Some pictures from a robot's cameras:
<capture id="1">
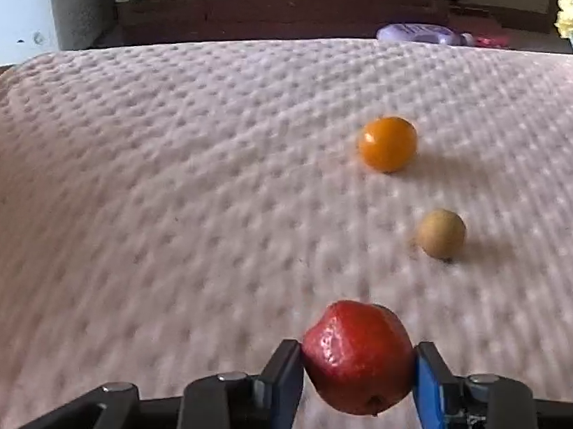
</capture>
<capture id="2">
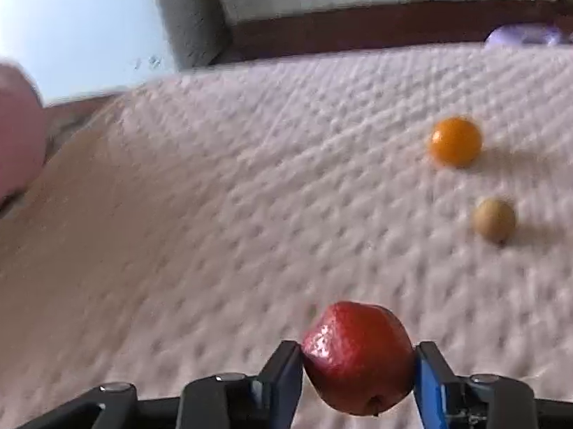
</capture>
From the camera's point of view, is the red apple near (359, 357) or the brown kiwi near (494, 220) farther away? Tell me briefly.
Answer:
the brown kiwi
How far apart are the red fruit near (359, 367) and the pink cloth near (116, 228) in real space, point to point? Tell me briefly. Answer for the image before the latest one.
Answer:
Best guess: 7.0 inches.
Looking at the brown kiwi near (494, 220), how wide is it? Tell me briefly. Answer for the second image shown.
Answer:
I'd put it at 1.0 inches.
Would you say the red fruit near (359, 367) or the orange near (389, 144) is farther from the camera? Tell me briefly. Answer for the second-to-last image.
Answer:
Looks like the orange.
